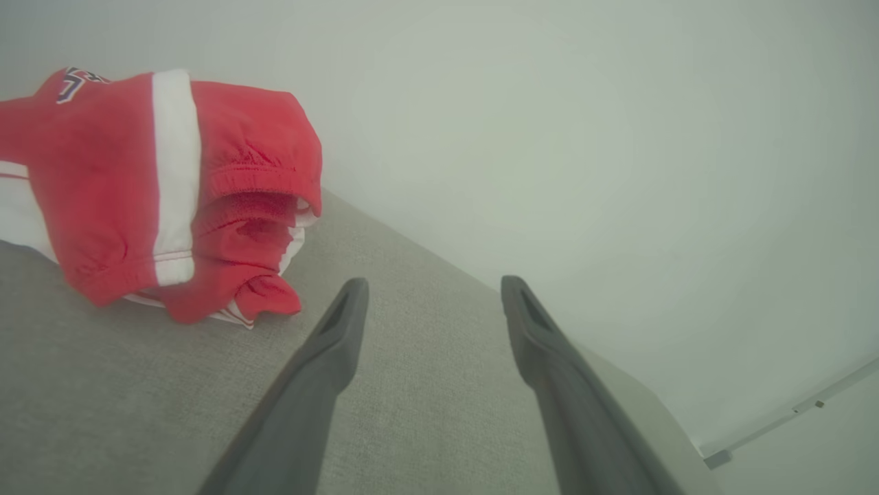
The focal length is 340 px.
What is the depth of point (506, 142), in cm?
61.9
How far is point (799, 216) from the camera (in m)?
0.739
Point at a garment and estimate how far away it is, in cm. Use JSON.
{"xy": [160, 163], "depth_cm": 16.0}
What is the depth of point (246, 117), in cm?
19.9
